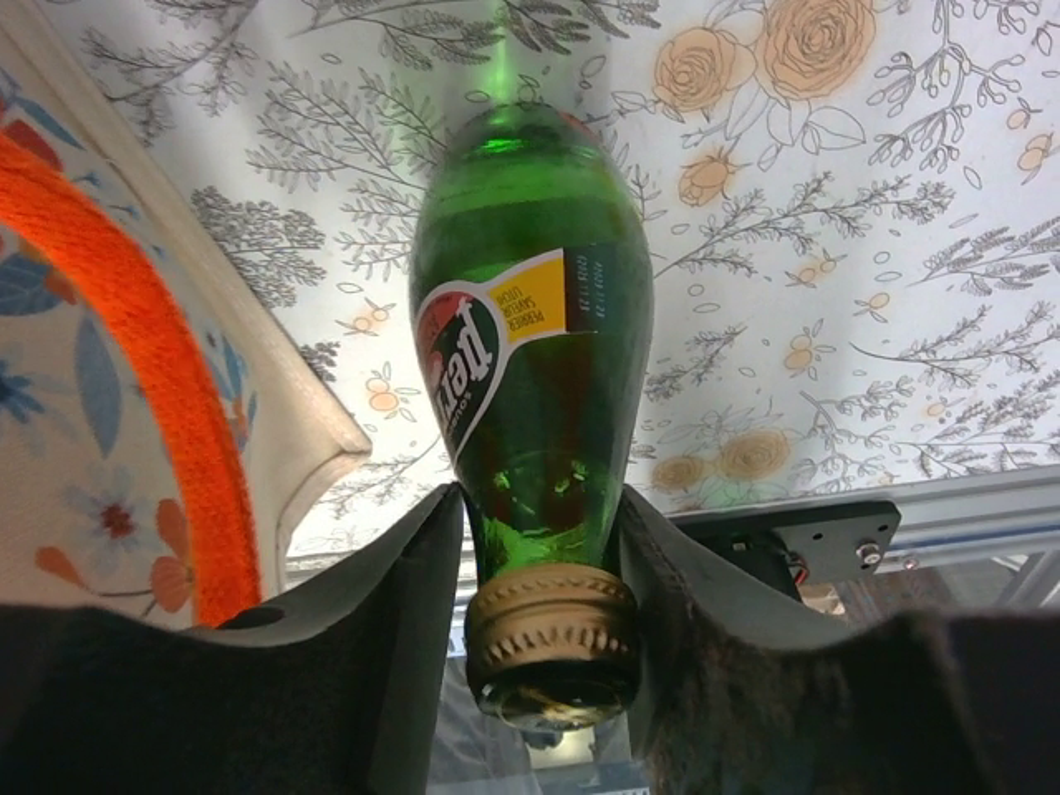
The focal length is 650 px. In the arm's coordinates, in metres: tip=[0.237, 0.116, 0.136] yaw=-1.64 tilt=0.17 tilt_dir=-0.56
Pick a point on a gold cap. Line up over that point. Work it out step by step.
Gold cap: at (554, 650)
Spot straight below the gripper: (532, 485)
Offset right in the picture ≈ 0.000 m
Offset up in the picture ≈ 0.019 m, ignoring height (the point only appears below the landing spot because of the viewpoint)
Picture right, in the arm's axes = (cos(yaw), sin(yaw)) = (cos(-1.64), sin(-1.64)) = (-0.069, -0.998)
Picture up, in the arm's axes = (-sin(yaw), cos(yaw)) = (0.998, -0.069)
Move = offset right × picture right + offset up × picture up = 0.000 × (-0.069, -0.998) + 0.019 × (0.998, -0.069) = (0.019, -0.001) m
New position = tip + move = (0.237, 0.116) + (0.019, -0.001) = (0.256, 0.115) m
Distance to move = √(0.019² + (-0.001)²) = 0.019 m
Already lined up (within 0.02 m)? 0.019 < 0.02, so yes
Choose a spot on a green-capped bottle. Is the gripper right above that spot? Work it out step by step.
Green-capped bottle: at (532, 265)
Spot straight below the gripper: (532, 485)
Offset right in the picture ≈ 0.002 m
Offset up in the picture ≈ 0.046 m
Picture right, in the arm's axes = (cos(yaw), sin(yaw)) = (cos(-1.64), sin(-1.64)) = (-0.069, -0.998)
Picture up, in the arm's axes = (-sin(yaw), cos(yaw)) = (0.998, -0.069)
Move = offset right × picture right + offset up × picture up = 0.002 × (-0.069, -0.998) + 0.046 × (0.998, -0.069) = (0.046, -0.005) m
New position = tip + move = (0.237, 0.116) + (0.046, -0.005) = (0.283, 0.111) m
Distance to move = √(0.046² + (-0.005)²) = 0.046 m
Lined up (within 0.02 m)? 0.046 ≥ 0.02, so no
